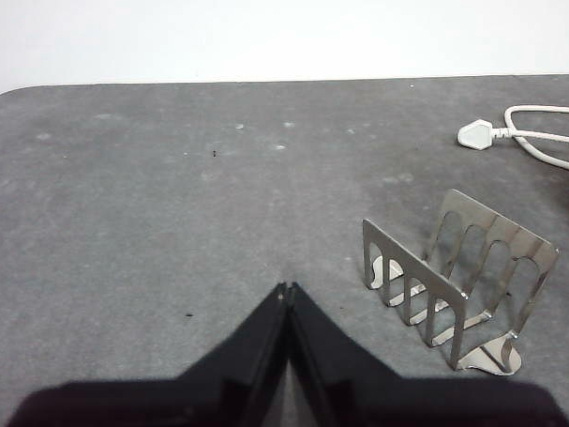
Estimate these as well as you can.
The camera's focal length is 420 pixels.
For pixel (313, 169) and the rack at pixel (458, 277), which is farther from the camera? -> Pixel (313, 169)
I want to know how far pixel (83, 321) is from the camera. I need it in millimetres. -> 284 millimetres
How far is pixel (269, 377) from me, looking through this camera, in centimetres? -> 9.2 centimetres
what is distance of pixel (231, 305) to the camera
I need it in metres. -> 0.294 metres
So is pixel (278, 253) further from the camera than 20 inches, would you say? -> No
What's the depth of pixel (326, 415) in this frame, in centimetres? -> 7.4 centimetres
